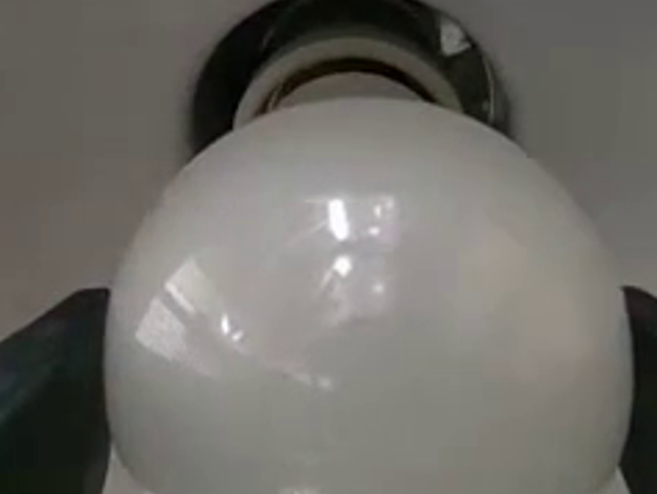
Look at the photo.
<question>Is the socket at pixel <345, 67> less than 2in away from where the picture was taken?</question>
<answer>no</answer>
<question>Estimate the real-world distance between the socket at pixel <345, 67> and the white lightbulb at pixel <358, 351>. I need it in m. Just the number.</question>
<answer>0.05</answer>
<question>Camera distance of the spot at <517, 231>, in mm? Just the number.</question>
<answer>93</answer>
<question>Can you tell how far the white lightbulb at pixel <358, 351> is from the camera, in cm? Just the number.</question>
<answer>9</answer>
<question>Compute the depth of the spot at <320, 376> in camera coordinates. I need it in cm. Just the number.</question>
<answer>9</answer>
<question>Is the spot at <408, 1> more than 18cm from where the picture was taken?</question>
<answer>no</answer>
